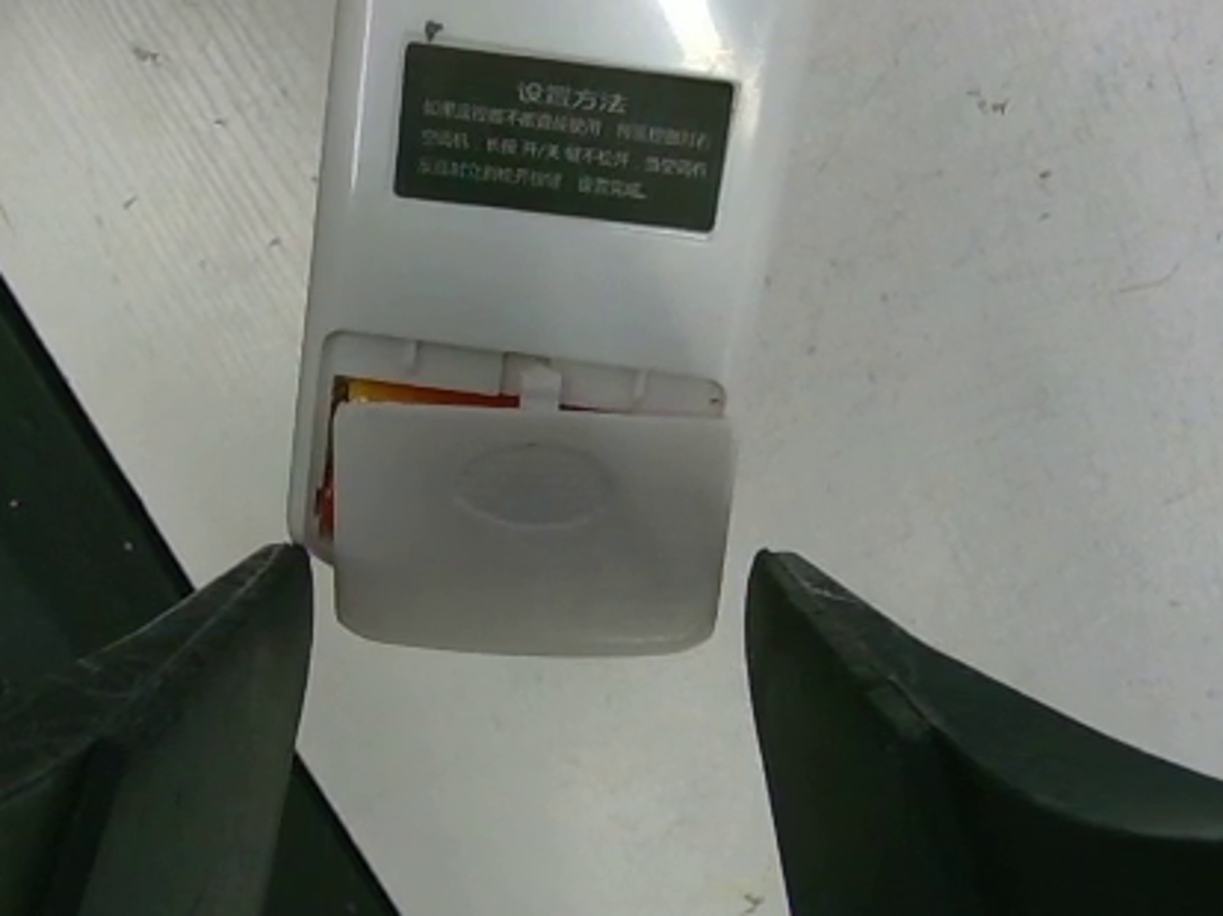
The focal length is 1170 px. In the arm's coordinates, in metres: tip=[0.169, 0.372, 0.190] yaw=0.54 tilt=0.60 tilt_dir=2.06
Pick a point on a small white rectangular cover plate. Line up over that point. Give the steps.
Small white rectangular cover plate: pixel (497, 533)
Going straight down, the gripper lands at: (523, 565)
Error right in the picture ~ -0.003 m
Error up in the picture ~ 0.008 m
Picture right, in the arm's axes = (cos(yaw), sin(yaw)) = (cos(0.54), sin(0.54)) = (0.858, 0.514)
Picture up, in the arm's axes = (-sin(yaw), cos(yaw)) = (-0.514, 0.858)
Move = error right * picture right + error up * picture up = -0.003 * (0.858, 0.514) + 0.008 * (-0.514, 0.858) = (-0.007, 0.005) m
New position = tip + move = (0.169, 0.372) + (-0.007, 0.005) = (0.162, 0.377) m
Length of the move = sqrt((-0.007)**2 + 0.005**2) = 0.009 m
Lined up already (within 0.02 m)? 0.009 < 0.02, so yes
